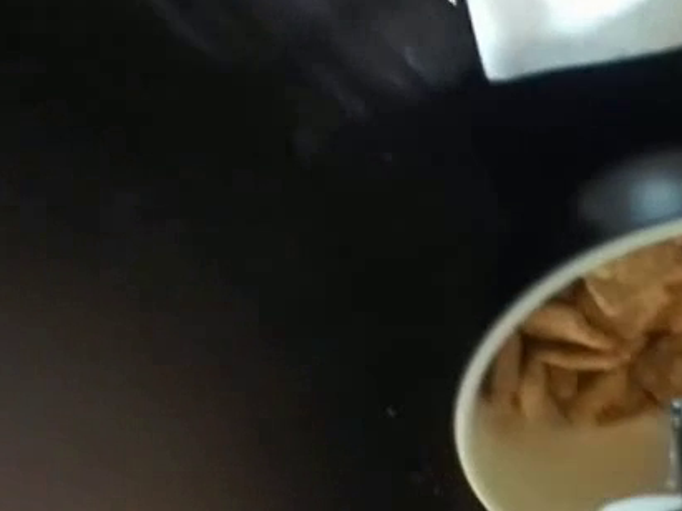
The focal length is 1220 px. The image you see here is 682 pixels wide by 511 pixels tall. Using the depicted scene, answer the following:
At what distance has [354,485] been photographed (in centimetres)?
37.0

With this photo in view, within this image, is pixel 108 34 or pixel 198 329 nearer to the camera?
pixel 108 34

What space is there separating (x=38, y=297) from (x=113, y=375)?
0.031 metres

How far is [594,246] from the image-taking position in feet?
0.771

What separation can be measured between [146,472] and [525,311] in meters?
0.165

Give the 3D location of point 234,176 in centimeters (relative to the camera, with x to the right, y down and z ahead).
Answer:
(-2.4, -1.8, 29.9)

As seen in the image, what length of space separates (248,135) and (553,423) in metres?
0.100

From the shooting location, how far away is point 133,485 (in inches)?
14.61

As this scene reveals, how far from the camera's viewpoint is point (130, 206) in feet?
1.004

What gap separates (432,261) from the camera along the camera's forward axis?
0.313 meters

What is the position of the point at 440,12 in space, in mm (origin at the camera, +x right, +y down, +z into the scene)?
(22, -53, 268)

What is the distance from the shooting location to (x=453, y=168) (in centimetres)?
29.4

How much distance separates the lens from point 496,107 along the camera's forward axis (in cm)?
28.3

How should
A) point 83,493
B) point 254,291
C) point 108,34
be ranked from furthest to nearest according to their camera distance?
point 83,493, point 254,291, point 108,34

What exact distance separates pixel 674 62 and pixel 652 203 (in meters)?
0.048

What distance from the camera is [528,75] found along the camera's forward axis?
0.903 ft

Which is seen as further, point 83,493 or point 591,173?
point 83,493

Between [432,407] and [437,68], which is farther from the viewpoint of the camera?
[432,407]

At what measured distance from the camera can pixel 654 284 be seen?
0.244 m

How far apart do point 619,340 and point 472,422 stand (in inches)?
1.48

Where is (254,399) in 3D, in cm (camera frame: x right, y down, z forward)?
(-2.3, 4.0, 34.8)

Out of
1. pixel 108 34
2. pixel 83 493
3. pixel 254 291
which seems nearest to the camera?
pixel 108 34

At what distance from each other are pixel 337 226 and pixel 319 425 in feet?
0.240
